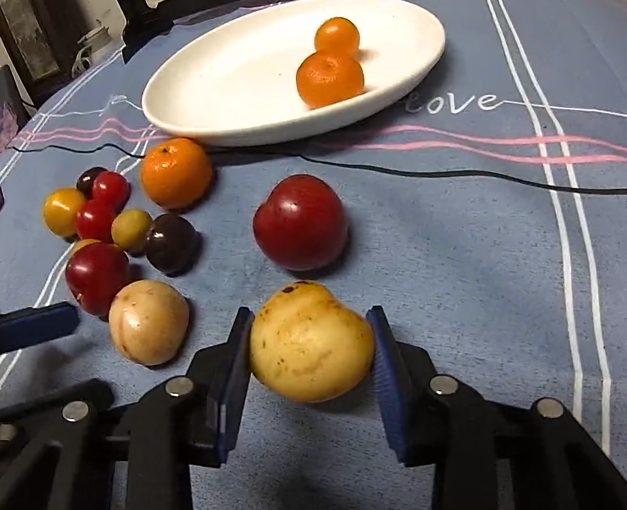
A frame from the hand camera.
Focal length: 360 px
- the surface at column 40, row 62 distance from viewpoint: 119 cm
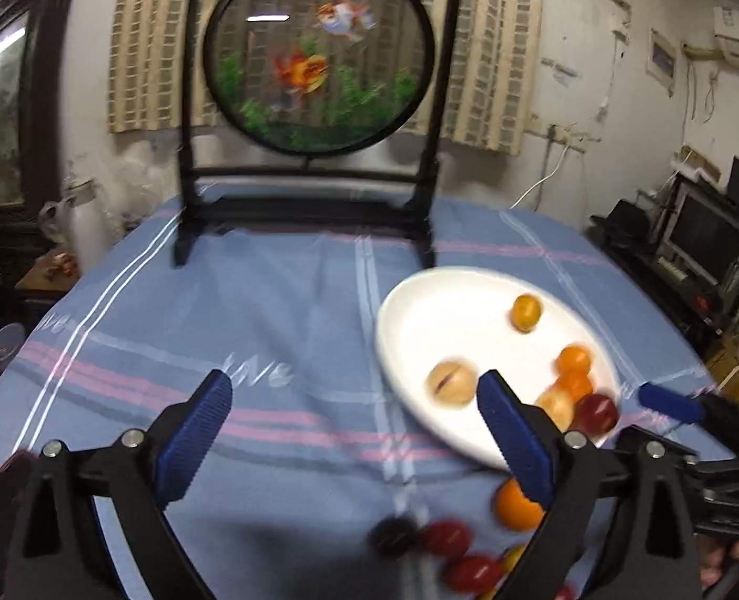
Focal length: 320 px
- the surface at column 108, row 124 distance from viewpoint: 73 cm
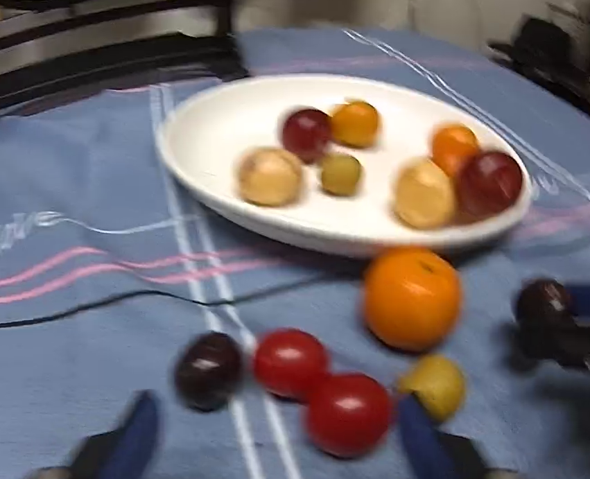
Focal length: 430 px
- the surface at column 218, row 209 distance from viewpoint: 22 cm
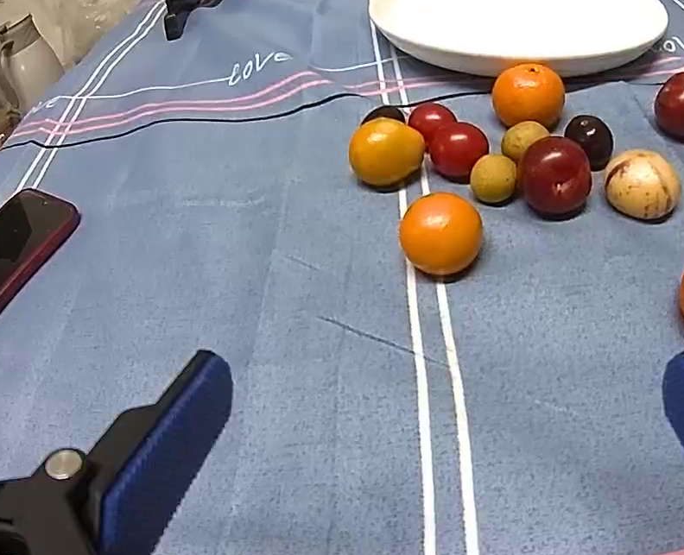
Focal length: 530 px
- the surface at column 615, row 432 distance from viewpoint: 17 cm
